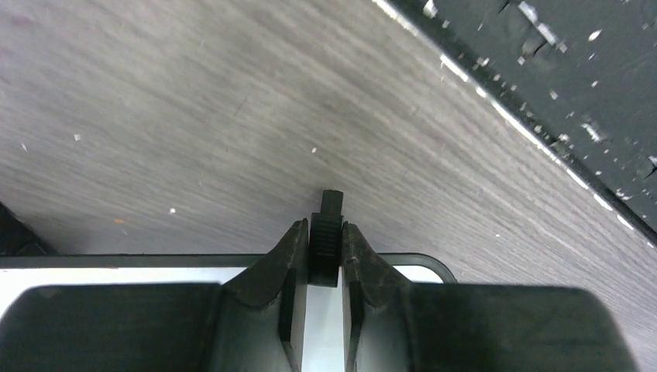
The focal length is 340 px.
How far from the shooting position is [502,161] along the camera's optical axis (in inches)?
5.74

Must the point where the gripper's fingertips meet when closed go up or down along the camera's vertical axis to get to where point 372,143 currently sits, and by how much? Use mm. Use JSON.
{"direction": "up", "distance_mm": 36}

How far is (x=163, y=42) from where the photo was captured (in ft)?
0.350

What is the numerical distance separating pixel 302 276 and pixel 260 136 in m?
0.059

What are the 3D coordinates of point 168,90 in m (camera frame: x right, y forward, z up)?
(-0.057, 0.118, 0.035)

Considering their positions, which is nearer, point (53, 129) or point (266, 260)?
point (266, 260)

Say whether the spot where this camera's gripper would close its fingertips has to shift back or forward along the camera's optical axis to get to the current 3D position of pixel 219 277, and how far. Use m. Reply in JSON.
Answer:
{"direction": "back", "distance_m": 0.023}

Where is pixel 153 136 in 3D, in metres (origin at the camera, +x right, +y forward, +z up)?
(-0.069, 0.132, 0.021)

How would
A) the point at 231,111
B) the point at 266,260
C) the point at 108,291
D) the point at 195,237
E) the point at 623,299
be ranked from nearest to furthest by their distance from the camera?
the point at 108,291, the point at 266,260, the point at 231,111, the point at 195,237, the point at 623,299

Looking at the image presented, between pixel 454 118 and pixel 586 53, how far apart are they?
0.046 metres

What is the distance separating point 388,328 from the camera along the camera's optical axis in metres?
0.044

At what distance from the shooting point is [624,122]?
13.2 centimetres

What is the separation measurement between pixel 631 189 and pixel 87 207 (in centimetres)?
26.2

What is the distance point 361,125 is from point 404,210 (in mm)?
56

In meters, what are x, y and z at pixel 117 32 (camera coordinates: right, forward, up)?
(-0.066, 0.104, 0.049)

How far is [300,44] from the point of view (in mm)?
109

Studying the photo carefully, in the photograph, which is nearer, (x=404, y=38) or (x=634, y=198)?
(x=404, y=38)

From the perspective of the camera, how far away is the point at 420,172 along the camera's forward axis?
0.149 m

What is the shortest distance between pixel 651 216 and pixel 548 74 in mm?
121

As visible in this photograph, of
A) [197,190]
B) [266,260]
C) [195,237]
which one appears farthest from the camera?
[195,237]

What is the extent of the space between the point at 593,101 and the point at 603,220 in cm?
8.5

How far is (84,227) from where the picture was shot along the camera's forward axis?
16.9 centimetres

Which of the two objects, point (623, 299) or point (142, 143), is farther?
point (623, 299)

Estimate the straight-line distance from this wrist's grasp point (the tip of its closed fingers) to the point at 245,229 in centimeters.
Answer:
4.7

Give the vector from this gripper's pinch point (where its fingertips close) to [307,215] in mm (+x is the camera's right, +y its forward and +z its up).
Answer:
(-8, 18, 4)

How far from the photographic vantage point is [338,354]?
0.441 feet

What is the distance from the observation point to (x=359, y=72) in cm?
11.6
